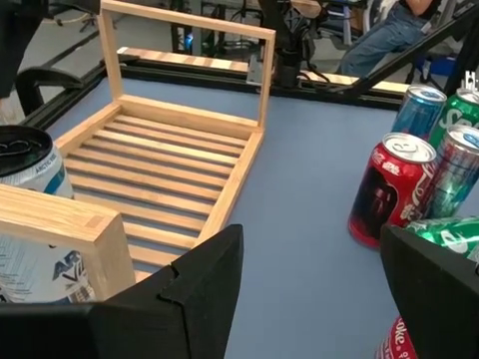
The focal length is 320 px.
Tell me how long the red can near (400, 170) is, end to end. Report lengths in cm.
=> 12.9cm.
Hey, how wide's the red can near (400, 170) (cm)?
=> 6.3cm.
Which one is farther, camera-wise: the blue-tabbed can near (424, 99) or the red can near (400, 170)?
=> The blue-tabbed can.
Please tell me the depth of the green can near (466, 109) as seen from the camera. Report lengths in cm.
=> 45.4cm.
